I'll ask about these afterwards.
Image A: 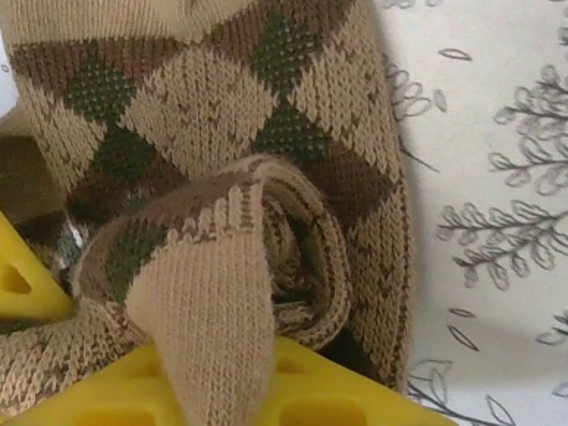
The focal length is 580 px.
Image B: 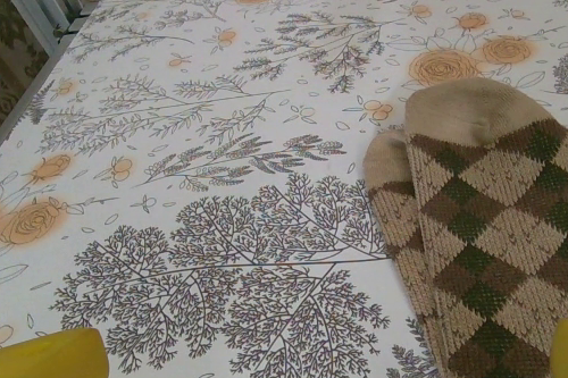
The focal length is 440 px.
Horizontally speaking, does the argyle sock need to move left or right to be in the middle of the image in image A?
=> right
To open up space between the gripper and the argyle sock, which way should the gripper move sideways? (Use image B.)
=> left
